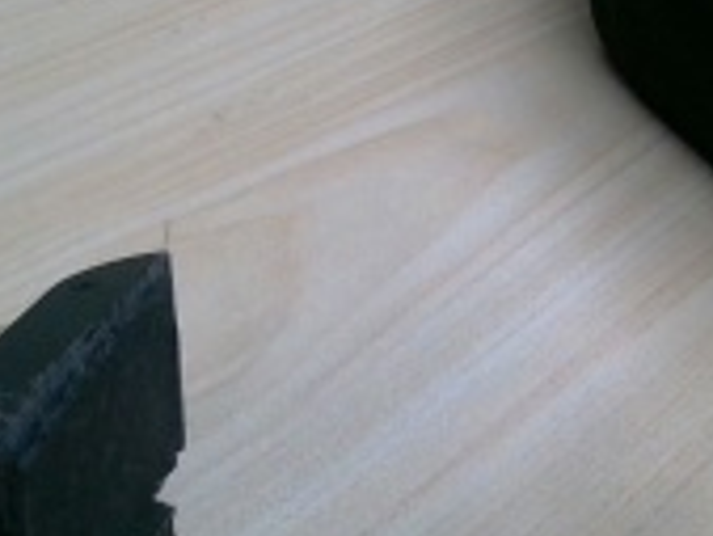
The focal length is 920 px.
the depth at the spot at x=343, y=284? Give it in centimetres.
About 18.4 cm.
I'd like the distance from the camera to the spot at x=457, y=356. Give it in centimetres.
Roughly 17.4 cm.
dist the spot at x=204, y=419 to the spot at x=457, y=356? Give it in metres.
About 0.048 m.
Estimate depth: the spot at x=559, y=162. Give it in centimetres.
Depth: 20.6 cm.
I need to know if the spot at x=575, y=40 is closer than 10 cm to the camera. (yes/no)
No.
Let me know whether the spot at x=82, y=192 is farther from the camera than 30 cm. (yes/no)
No.
